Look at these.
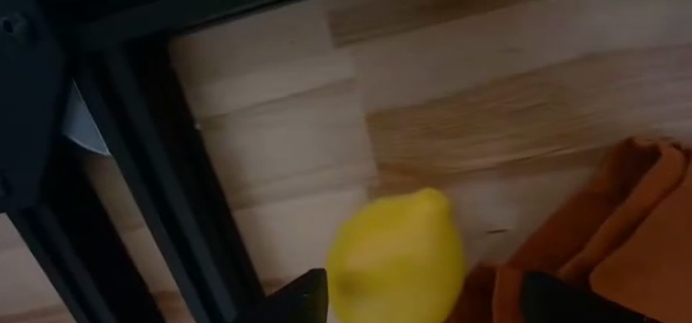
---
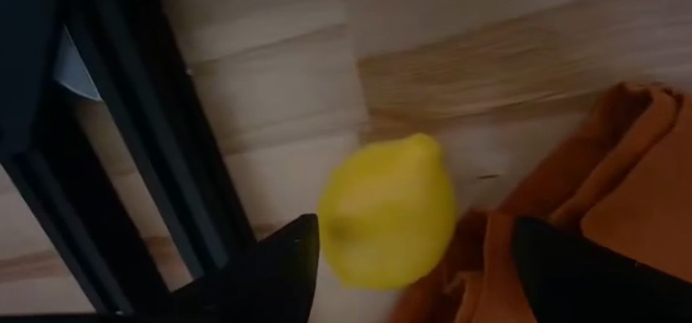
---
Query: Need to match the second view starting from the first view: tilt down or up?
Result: down
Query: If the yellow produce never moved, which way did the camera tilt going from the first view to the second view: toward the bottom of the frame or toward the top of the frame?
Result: toward the bottom of the frame
